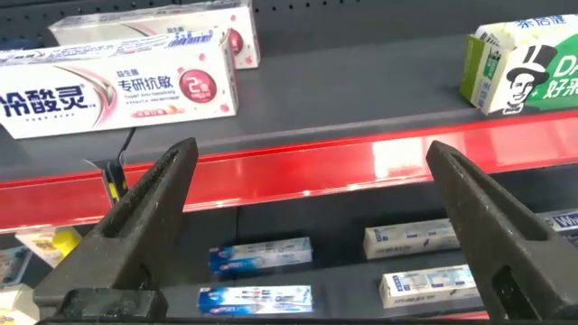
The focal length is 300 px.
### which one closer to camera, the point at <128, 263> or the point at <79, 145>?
the point at <128, 263>

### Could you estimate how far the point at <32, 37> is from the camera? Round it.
0.42 meters

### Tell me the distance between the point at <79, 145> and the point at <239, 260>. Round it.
0.40 meters

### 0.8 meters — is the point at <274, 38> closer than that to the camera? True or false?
true

